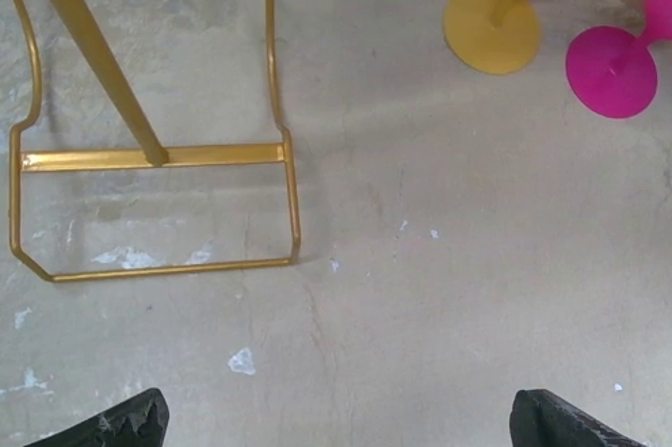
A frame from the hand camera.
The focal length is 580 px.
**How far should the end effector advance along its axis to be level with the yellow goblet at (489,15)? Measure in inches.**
14.3

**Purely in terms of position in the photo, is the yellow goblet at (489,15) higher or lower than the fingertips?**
higher

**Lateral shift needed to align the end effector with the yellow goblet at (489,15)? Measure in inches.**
right by 3.5

